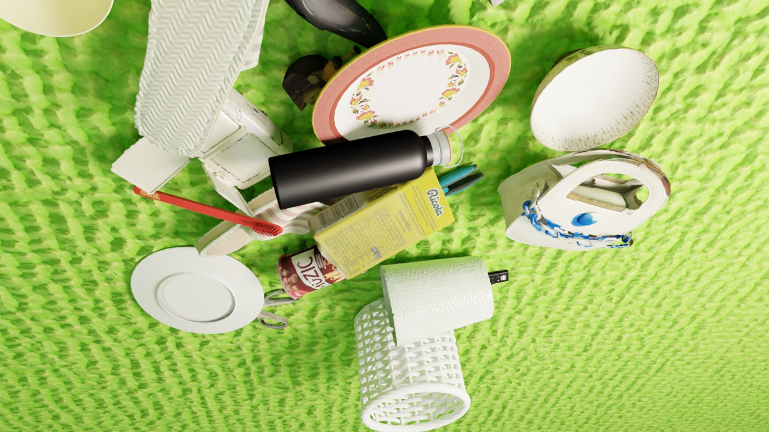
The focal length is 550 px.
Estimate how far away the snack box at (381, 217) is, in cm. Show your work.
Endpoints: (320, 253), (440, 186)
Real size ≈ 18.5 cm
Size in pixels = √((440 - 320)² + (253 - 186)²) = 137 px
Depth = focal length × real size / size in pixels = 550 × 18.5 / 137 = 74.3 cm
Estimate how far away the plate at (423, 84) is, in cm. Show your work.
Endpoints: (314, 104), (510, 69)
Real size ≈ 22.3 cm
Size in pixels = √((510 - 314)² + (104 - 69)²) = 199 px
Depth = focal length × real size / size in pixels = 550 × 22.3 / 199 = 61.6 cm
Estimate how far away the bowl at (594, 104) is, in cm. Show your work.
Endpoints: (533, 98), (654, 98)
Real size ≈ 14.3 cm
Size in pixels = 654 - 533 = 121 px
Depth = focal length × real size / size in pixels = 550 × 14.3 / 121 = 65.0 cm
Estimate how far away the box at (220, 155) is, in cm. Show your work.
Endpoints: (134, 143), (253, 214)
Real size ≈ 16.5 cm
Size in pixels = √((253 - 134)² + (214 - 143)²) = 139 px
Depth = focal length × real size / size in pixels = 550 × 16.5 / 139 = 65.3 cm
